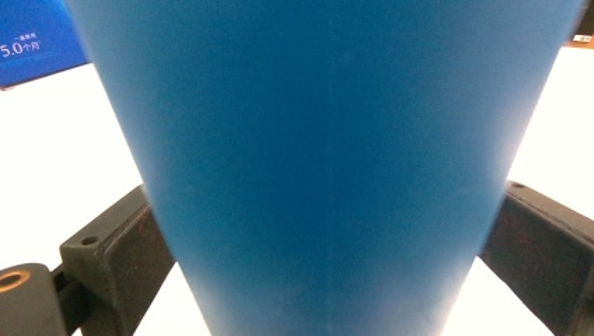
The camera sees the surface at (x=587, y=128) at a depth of 19.2 cm.
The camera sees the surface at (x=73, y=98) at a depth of 27.5 cm.
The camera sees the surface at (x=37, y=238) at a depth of 14.6 cm.
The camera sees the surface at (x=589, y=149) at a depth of 17.5 cm.
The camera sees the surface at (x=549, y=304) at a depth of 6.6 cm.
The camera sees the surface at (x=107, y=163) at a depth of 19.2 cm.
